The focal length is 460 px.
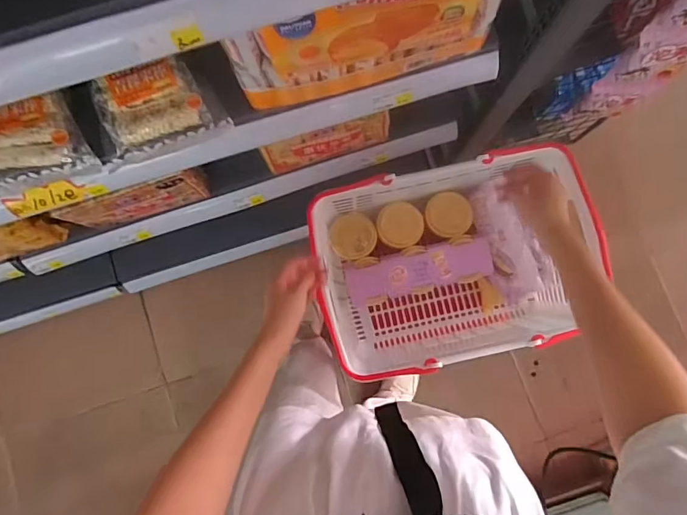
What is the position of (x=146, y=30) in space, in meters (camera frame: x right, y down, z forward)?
(-0.169, -0.195, 0.400)

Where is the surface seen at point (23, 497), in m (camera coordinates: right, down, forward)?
(-0.861, 0.647, 1.266)

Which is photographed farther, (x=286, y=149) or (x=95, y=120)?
(x=286, y=149)

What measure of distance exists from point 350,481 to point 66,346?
1.129m

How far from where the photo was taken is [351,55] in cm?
54.8

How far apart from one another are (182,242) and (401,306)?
668 mm

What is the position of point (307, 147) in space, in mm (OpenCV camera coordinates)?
(-63, -191, 808)

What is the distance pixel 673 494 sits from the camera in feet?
0.965

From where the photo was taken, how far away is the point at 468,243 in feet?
2.565

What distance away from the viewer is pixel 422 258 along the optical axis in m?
0.782

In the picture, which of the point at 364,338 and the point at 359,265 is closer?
the point at 359,265

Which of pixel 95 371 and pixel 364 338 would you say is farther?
pixel 95 371

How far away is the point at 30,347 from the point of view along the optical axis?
125.3 centimetres

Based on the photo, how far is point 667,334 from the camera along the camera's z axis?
51.58 inches

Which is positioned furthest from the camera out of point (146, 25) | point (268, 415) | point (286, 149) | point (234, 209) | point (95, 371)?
point (95, 371)

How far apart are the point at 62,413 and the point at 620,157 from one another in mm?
1769

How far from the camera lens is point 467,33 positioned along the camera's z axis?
0.572 meters

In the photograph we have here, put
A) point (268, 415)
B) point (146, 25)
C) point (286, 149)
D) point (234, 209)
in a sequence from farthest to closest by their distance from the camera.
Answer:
point (234, 209) > point (286, 149) > point (268, 415) > point (146, 25)

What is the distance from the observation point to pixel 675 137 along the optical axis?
1.336 m

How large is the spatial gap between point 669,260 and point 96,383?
166.5 centimetres

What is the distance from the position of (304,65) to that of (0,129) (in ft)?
1.252

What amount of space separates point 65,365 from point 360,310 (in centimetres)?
89.5

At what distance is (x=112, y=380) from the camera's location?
1295 millimetres
